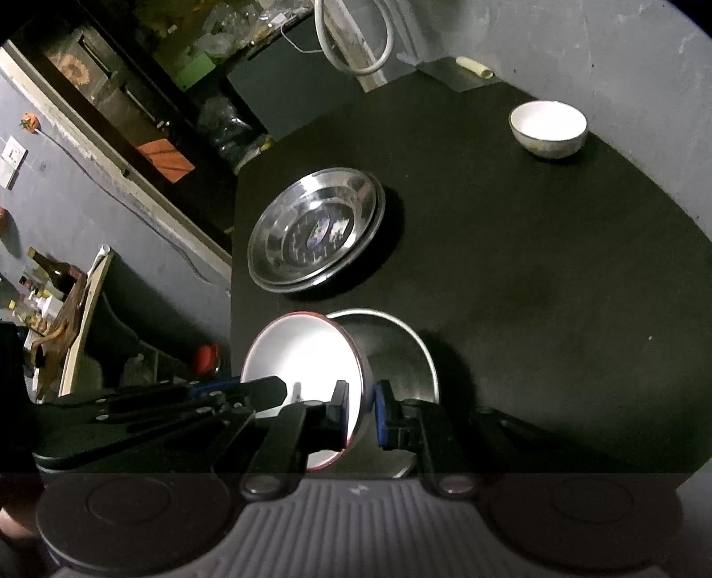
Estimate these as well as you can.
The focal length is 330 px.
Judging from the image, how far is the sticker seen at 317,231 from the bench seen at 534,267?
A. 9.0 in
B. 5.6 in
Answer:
A.
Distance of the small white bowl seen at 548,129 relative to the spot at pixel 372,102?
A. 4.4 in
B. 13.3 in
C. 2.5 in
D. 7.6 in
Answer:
B.
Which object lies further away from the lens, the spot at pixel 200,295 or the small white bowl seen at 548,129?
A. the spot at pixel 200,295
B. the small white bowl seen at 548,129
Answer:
A.
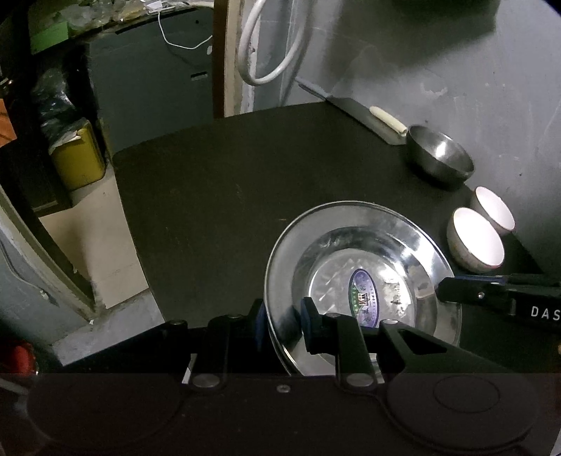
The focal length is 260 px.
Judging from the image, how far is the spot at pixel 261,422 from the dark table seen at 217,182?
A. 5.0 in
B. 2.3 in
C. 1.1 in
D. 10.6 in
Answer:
D.
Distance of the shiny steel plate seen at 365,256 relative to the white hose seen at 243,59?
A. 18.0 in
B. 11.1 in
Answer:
A.
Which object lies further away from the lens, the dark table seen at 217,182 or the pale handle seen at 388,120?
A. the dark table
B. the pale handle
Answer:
B.
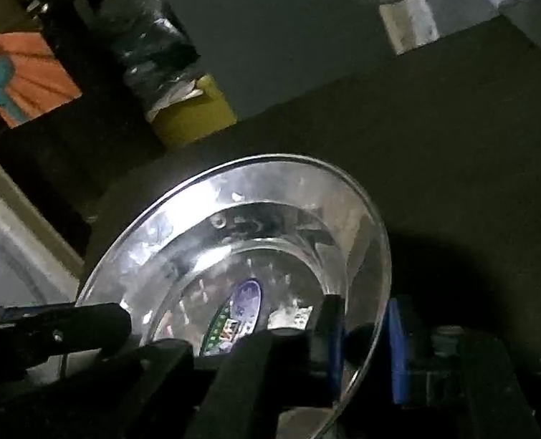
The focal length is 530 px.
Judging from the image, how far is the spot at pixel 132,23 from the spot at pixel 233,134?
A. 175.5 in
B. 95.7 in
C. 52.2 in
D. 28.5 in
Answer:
C.
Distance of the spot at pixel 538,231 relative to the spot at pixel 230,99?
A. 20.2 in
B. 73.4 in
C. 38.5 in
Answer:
C.
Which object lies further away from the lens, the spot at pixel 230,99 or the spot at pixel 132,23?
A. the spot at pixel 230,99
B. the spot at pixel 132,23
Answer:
B.
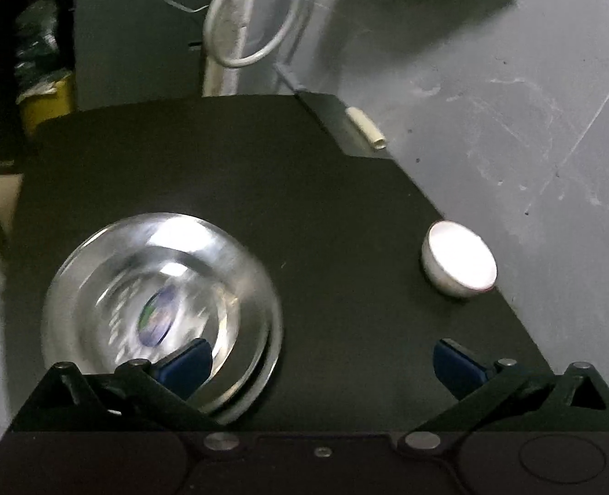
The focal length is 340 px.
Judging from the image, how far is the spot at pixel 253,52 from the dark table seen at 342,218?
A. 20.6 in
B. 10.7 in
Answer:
A.
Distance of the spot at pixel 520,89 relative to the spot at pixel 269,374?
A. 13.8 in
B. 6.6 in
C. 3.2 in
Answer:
A.
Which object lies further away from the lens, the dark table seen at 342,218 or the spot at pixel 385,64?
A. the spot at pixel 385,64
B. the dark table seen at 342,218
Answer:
A.
